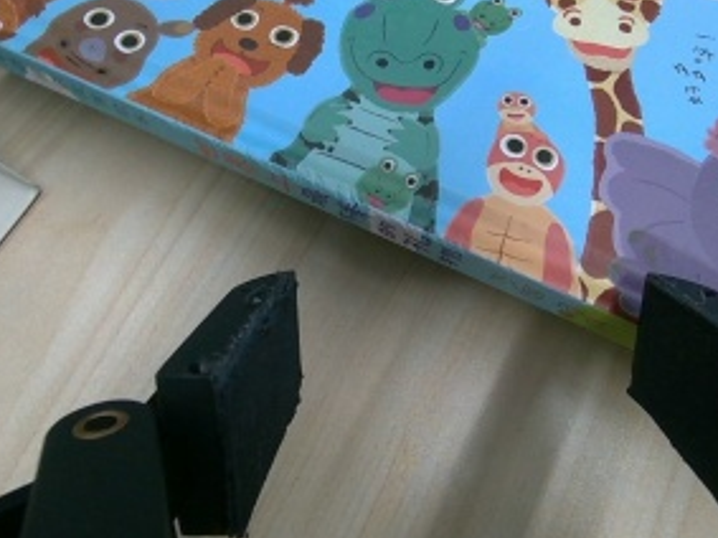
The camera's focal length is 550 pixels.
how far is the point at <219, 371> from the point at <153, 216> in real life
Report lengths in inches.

3.7

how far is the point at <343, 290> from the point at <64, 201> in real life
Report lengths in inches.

3.0

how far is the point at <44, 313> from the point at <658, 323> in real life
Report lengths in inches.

5.4

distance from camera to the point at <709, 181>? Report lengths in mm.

94

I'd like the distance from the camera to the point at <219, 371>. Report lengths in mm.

68

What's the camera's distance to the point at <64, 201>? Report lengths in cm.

15.3

